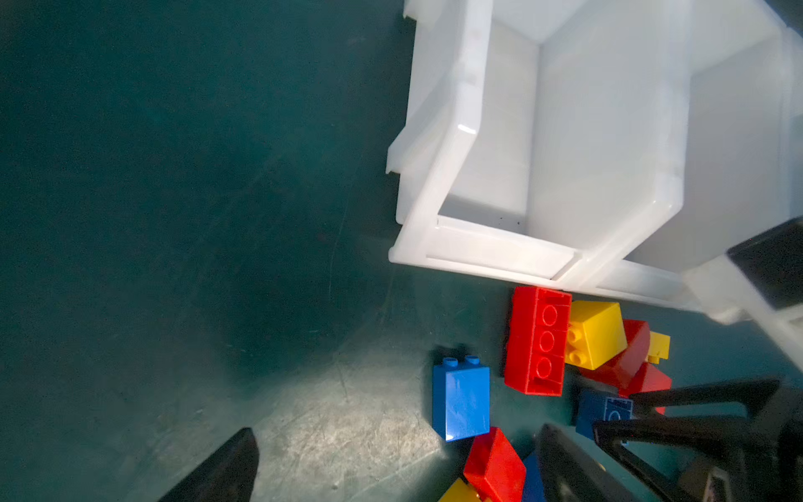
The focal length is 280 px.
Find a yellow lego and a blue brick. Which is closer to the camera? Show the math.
Yellow lego: at (595, 335), depth ≈ 19.2 cm
Blue brick: at (461, 380), depth ≈ 16.7 cm
Compare the depths: 16.7 < 19.2
Answer: blue brick
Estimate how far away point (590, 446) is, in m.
0.228
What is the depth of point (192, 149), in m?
0.131
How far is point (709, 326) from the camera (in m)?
0.291
